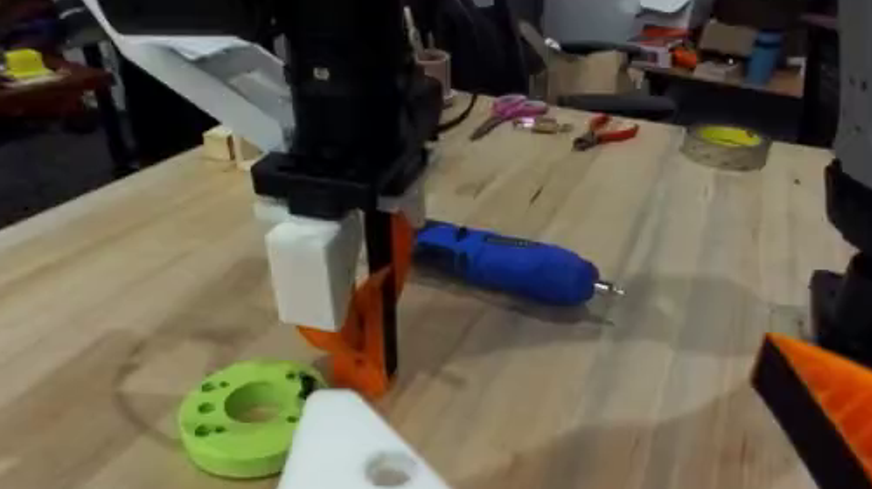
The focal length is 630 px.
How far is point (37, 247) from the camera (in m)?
0.561
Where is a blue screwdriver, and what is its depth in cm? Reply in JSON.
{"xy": [533, 270], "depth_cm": 49.4}
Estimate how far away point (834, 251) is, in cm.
61.5
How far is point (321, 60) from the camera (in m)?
0.288
